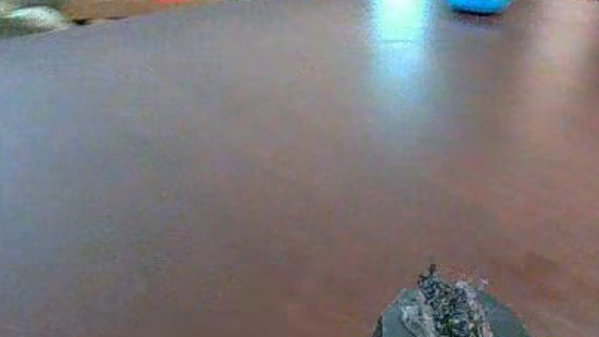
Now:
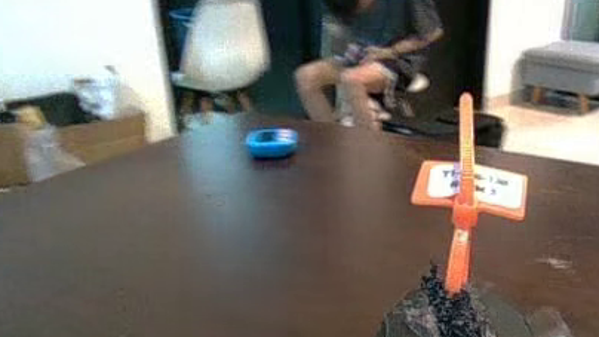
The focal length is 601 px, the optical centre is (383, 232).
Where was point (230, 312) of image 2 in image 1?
[403, 171]
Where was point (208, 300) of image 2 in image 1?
[380, 153]
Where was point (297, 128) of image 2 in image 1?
out of view
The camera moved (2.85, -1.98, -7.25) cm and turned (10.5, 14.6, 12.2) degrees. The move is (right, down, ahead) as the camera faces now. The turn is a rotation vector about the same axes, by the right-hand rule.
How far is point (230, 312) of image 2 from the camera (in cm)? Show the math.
Same point in image 1: (403, 171)
Lens distortion: small
Without the rotation = (403, 171) rotated by (-10.5, -14.6, -12.2) degrees = (247, 295)
Shift in x = 247 − 230 = 17 px
Pixels from centre = 247 − 383 = -136 px
Depth = (focal length × move right − pixels from centre × move ahead) ÷ shift = (601 × 2.85 − (-136) × (-7.25)) ÷ 17 = (1712.85 − 986) ÷ 17 = 726.85 ÷ 17 = 42.8 cm
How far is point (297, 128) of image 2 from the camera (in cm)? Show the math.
Same point in image 1: out of view, so can't triangulate
Estimated depth ≈ 83.8 cm
